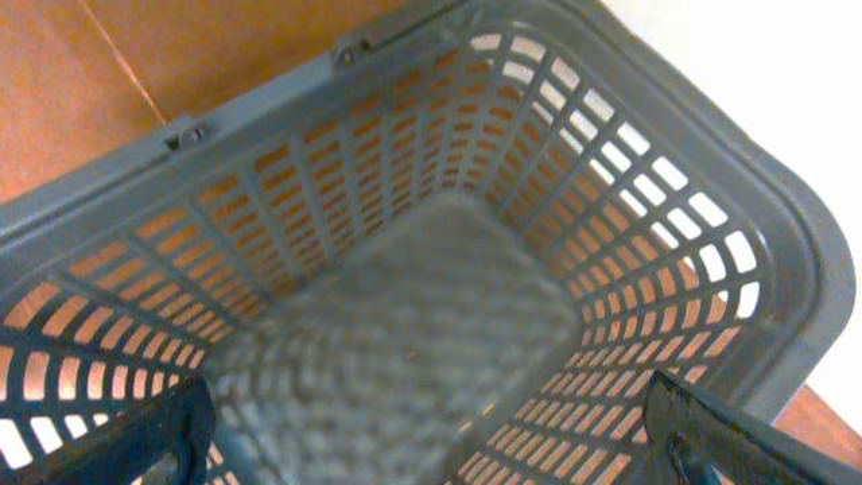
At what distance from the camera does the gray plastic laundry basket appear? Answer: Around 19.4 inches.
